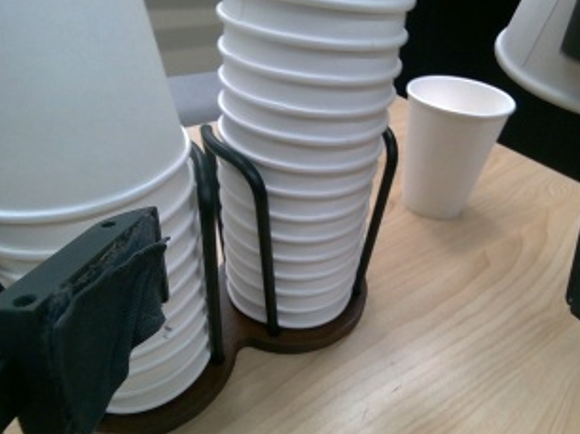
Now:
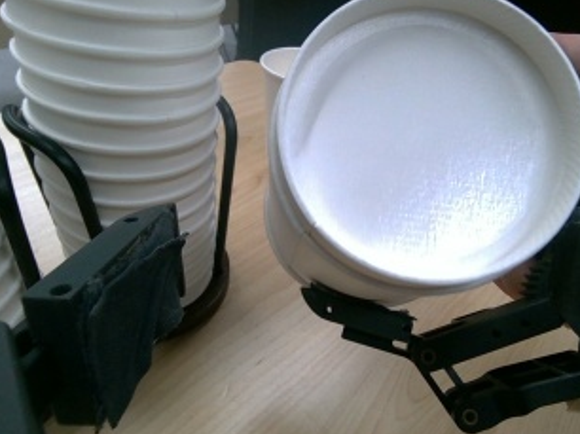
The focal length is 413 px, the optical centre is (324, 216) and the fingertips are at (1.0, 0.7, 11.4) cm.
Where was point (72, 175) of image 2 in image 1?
[257, 189]
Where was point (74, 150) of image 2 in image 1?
[261, 166]
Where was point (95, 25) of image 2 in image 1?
[297, 54]
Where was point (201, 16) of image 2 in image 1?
[388, 47]
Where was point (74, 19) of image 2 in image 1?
[281, 49]
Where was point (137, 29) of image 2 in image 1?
[333, 58]
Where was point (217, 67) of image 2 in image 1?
[390, 95]
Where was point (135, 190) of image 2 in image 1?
[307, 206]
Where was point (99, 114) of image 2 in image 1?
[287, 134]
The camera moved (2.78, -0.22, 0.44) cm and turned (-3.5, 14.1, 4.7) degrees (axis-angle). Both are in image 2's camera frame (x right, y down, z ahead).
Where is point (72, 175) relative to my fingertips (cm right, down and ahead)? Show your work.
Same point in image 1: (257, 189)
Lens distortion: small
Without the rotation = (257, 189) rotated by (3.5, -14.1, -4.7) degrees = (142, 171)
Parallax in x = 142 - 72 = 70 px
Pixels from centre = 142 - 324 = -182 px
Depth = (focal length * move right - pixels from centre * move ahead) / parallax = (413 * 2.78 - (-182) * 0.44) / 70 = (1148.14 - (-80.08)) / 70 = 1228.22 / 70 = 17.5 cm
Right of the camera = (x - centre x) * depth / focal length = (72 - 324) * 17.5 / 413 = -10.7 cm
Down from the camera = (y - centre y) * depth / focal length = (175 - 216) * 17.5 / 413 = -1.7 cm
From the fingertips = (right, down, depth) - fingertips = (-10.7, -1.7, 17.5) - (1.0, 0.7, 11.4) = (-11.7, -2.4, 6.1) cm
Would the fingertips close on that exact spot? no
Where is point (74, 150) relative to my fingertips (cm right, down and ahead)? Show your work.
Same point in image 1: (261, 166)
Lens distortion: small
Without the rotation = (261, 166) rotated by (3.5, -14.1, -4.7) degrees = (144, 146)
Parallax in x = 144 - 74 = 70 px
Pixels from centre = 144 - 324 = -180 px
Depth = (focal length * move right - pixels from centre * move ahead) / parallax = (413 * 2.78 - (-180) * 0.44) / 70 = (1148.14 - (-79.2)) / 70 = 1227.34 / 70 = 17.5 cm
Right of the camera = (x - centre x) * depth / focal length = (74 - 324) * 17.5 / 413 = -10.6 cm
Down from the camera = (y - centre y) * depth / focal length = (150 - 216) * 17.5 / 413 = -2.8 cm
From the fingertips = (right, down, depth) - fingertips = (-10.6, -2.8, 17.5) - (1.0, 0.7, 11.4) = (-11.6, -3.5, 6.1) cm
Would the fingertips close on that exact spot? no
